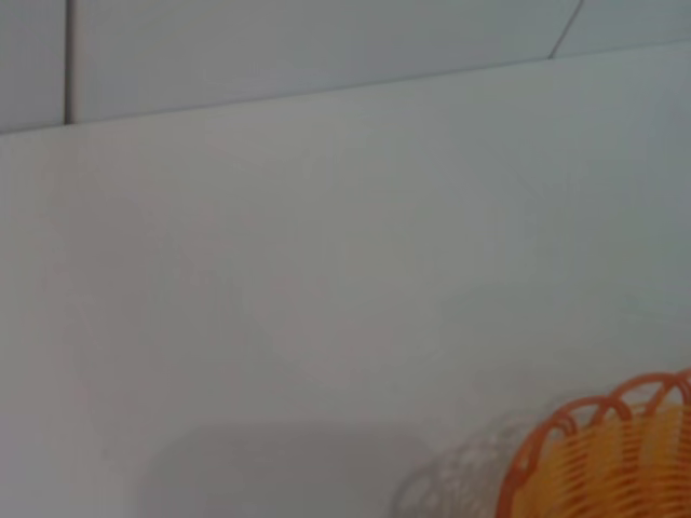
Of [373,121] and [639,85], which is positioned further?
[639,85]

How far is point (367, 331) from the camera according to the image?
1.018 feet

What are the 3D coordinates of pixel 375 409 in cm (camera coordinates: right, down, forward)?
(1.6, 6.3, 28.0)

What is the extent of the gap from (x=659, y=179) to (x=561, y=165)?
0.274ft

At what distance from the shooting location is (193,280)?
0.305 metres

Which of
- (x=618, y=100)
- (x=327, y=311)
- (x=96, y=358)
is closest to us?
(x=96, y=358)

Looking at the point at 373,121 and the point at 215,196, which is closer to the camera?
the point at 215,196

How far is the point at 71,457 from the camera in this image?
23.2 centimetres

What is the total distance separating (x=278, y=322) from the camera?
0.984 ft

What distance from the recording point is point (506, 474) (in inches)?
10.79

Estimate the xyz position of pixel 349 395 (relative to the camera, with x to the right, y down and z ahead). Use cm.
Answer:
(0.5, 5.7, 28.1)

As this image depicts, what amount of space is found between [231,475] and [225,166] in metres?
0.185

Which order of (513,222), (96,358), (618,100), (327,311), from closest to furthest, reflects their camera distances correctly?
1. (96,358)
2. (327,311)
3. (513,222)
4. (618,100)

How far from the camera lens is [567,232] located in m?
0.414

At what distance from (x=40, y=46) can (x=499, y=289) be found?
10.24 inches

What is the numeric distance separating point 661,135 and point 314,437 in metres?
0.436

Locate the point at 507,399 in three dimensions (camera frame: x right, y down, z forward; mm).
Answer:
(78, 63, 303)

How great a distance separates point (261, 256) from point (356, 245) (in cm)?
5.5

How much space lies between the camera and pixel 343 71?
444 mm

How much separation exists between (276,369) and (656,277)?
0.256 metres

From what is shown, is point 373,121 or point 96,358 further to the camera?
point 373,121

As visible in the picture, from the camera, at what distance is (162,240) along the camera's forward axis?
1.040 ft

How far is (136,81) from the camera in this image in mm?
359
